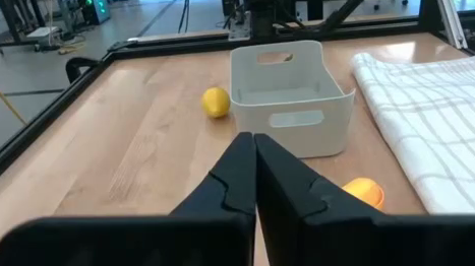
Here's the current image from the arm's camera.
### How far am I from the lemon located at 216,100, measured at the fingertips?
Roughly 14.4 inches.

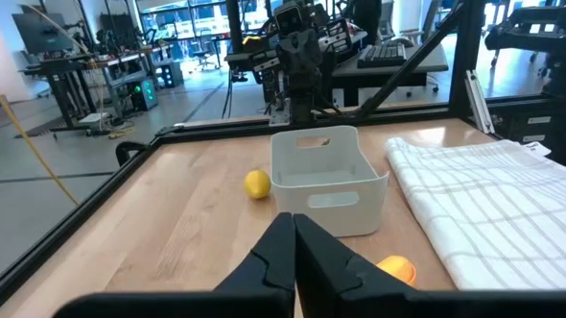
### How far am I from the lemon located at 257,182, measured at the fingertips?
Roughly 14.4 inches.

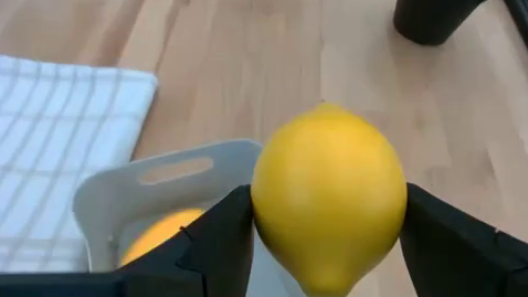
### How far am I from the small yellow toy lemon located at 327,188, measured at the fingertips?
Roughly 1.2 inches.

